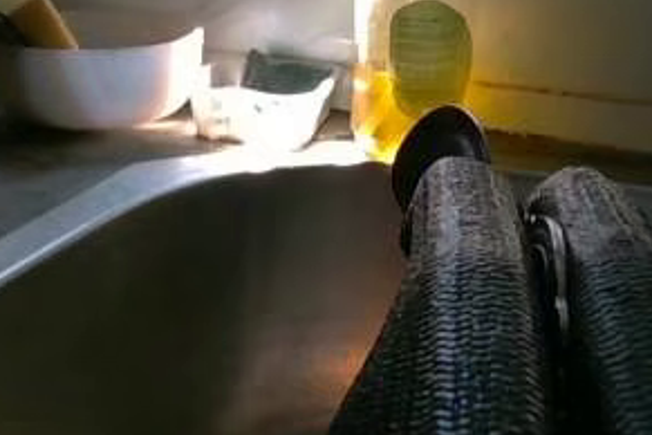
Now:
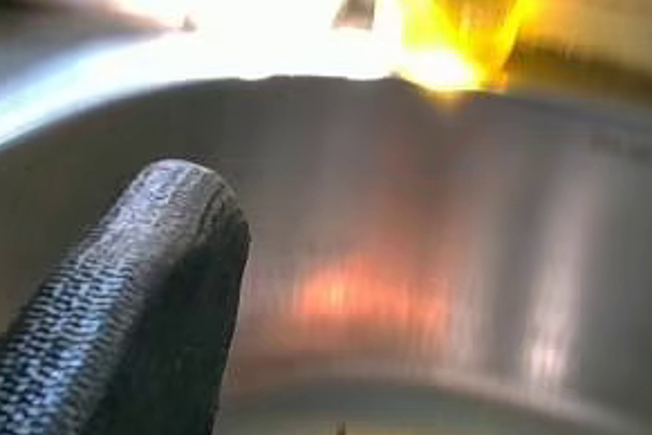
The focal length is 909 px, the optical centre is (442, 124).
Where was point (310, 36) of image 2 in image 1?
[300, 143]
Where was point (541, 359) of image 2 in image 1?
hidden
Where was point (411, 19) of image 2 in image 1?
[379, 118]
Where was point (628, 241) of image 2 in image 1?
hidden
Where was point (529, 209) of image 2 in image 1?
hidden
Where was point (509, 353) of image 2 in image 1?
hidden
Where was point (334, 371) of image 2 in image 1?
hidden
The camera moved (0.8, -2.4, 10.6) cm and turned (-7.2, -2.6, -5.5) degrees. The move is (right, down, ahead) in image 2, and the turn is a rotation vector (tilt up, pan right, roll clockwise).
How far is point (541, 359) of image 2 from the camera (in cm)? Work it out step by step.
Match in image 1: hidden, so can't triangulate
Depth by eye ≈ 47.7 cm
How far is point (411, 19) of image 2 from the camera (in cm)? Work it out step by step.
Match in image 1: (379, 118)
Lens distortion: small
Corrected for the turn = (379, 118) rotated by (7.2, 2.6, 5.5) degrees = (426, -1)
Disparity in y = -1 − 19 = -20 px
Pixels from centre = -1 − 124 = -125 px
Depth = (focal length × move down − pixels from centre × move ahead) / disparity = (909 × (-2.4) − (-125) × 10.6) / (-20) = (-2181.6 − (-1325)) / (-20) = -856.6 / (-20) = 42.8 cm
